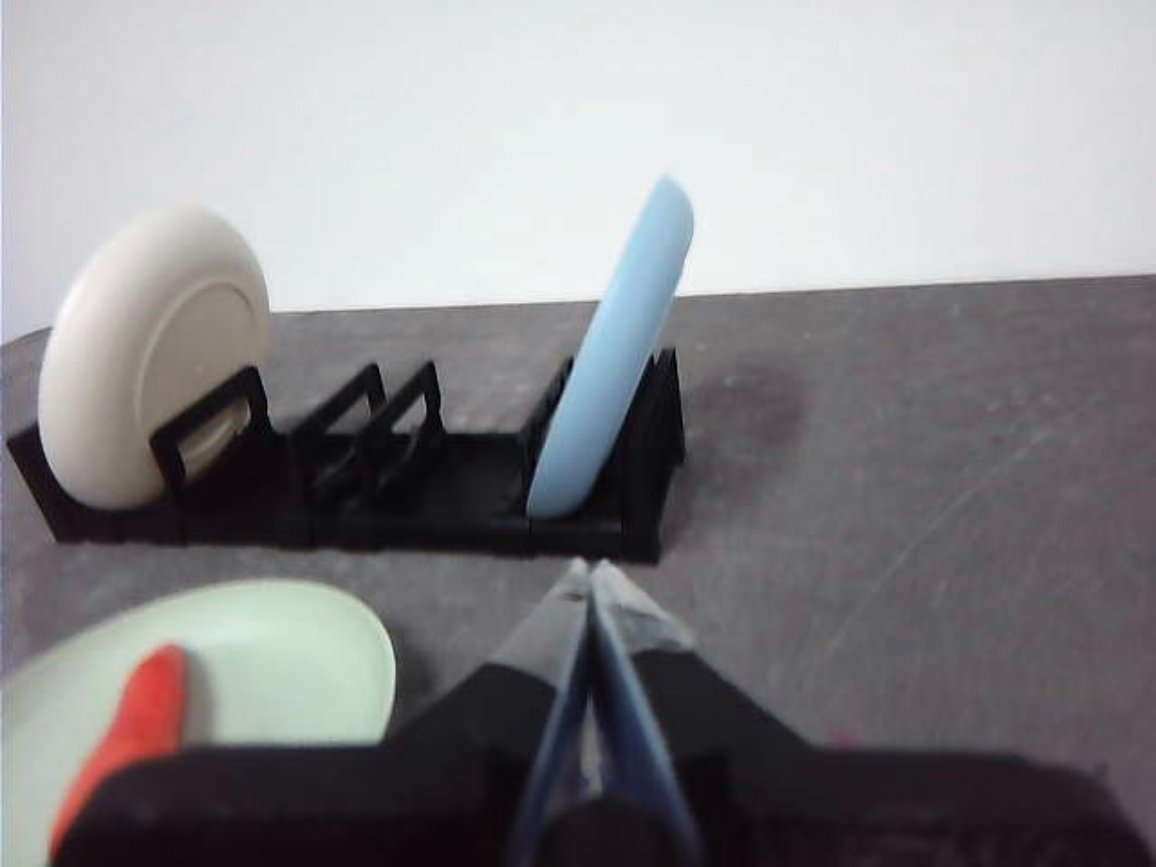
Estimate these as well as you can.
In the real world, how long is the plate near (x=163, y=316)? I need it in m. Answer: 0.174 meters.
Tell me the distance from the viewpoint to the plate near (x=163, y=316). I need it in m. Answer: 0.457 meters.
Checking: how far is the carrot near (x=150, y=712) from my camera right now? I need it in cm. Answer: 34.7 centimeters.
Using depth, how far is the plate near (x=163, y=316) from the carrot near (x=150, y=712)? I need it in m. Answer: 0.220 meters.
